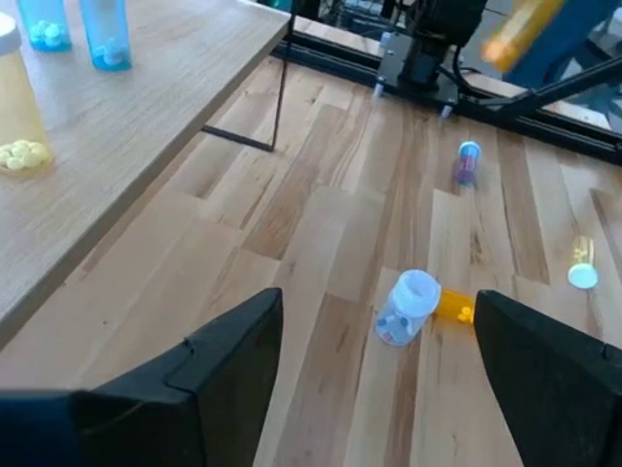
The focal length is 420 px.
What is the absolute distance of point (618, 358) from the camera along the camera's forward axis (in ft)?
0.214

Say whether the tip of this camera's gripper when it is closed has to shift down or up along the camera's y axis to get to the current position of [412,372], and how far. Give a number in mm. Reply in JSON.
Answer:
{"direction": "down", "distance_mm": 89}

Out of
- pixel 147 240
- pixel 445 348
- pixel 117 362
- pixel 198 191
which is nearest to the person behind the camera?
pixel 117 362

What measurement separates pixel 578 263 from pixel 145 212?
1.452ft

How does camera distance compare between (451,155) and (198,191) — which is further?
(451,155)

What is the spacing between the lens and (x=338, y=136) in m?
0.532

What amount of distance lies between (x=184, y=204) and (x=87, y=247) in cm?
22.5

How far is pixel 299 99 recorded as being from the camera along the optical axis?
0.578 m

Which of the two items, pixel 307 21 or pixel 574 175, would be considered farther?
pixel 307 21

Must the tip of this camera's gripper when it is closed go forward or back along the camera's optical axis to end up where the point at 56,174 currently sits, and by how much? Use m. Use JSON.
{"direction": "forward", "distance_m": 0.096}

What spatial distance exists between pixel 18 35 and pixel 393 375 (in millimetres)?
295

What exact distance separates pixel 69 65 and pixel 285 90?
13.94 inches

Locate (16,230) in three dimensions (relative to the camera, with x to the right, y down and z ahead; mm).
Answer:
(-118, -1, 179)

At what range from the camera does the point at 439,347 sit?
0.342 metres

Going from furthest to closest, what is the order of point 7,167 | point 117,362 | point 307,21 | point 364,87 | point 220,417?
point 307,21, point 364,87, point 117,362, point 7,167, point 220,417

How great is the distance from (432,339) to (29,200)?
29.2 centimetres

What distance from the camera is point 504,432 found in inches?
11.79

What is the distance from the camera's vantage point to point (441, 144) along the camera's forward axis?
56.2 cm

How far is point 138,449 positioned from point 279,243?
350 millimetres

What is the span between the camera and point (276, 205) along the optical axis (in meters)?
0.427

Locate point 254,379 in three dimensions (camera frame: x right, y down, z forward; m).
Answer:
(-0.011, 0.028, 0.082)

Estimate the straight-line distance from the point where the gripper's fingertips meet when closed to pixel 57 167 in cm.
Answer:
17.7

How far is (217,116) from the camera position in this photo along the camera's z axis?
518 millimetres

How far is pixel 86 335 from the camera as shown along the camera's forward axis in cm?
30.7

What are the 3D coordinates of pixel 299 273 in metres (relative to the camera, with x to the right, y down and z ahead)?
(-0.009, 0.035, 0.374)

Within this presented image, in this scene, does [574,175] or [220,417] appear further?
[574,175]

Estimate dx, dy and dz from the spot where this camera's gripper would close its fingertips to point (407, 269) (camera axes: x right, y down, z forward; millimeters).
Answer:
(73, 14, 288)
